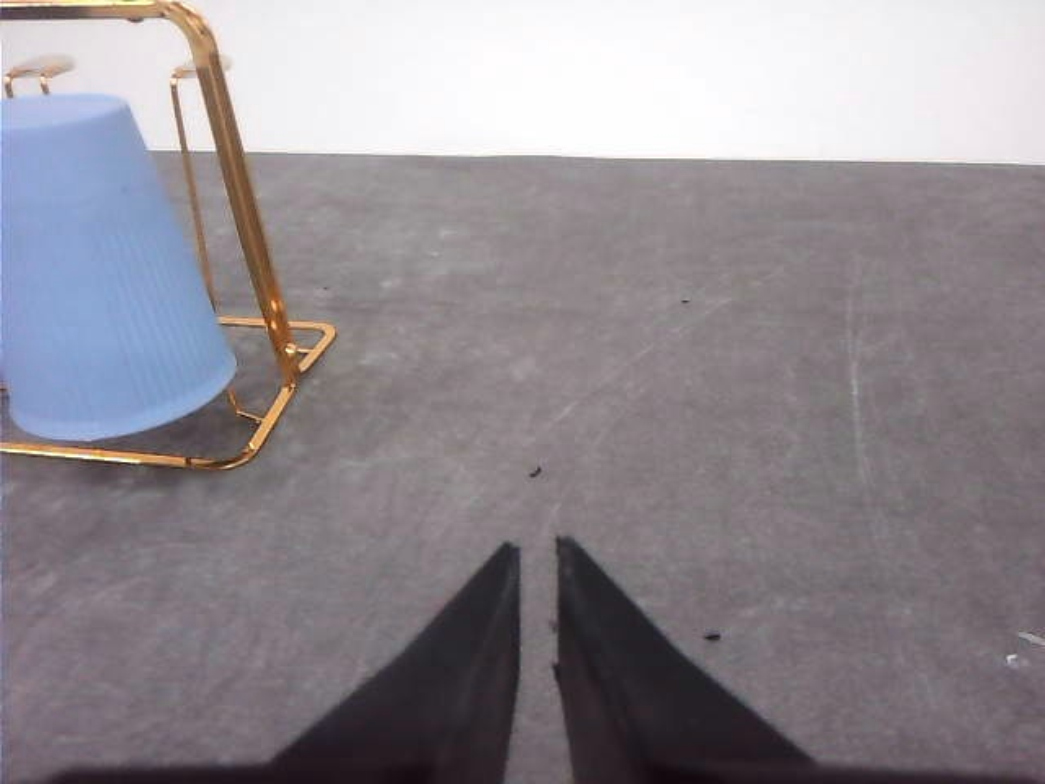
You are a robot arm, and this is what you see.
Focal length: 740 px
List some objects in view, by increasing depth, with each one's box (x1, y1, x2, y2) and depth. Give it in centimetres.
- light blue plastic cup: [0, 95, 235, 441], 25.7 cm
- gold metal rack: [0, 0, 336, 470], 40.6 cm

